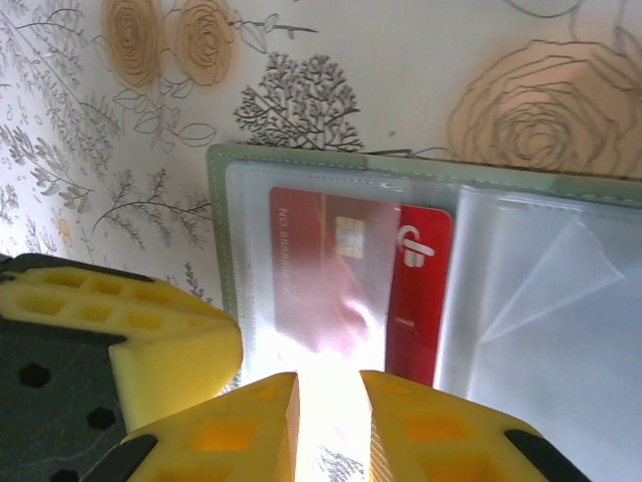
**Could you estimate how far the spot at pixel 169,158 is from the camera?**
15.5 centimetres.

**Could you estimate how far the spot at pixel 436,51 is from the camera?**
8.7 centimetres.

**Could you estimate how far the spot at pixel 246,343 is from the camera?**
15.9 centimetres.

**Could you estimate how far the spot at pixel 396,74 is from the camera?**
9.4 centimetres.

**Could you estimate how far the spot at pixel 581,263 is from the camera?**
7.7 centimetres.

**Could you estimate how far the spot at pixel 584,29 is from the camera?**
7.2 centimetres.

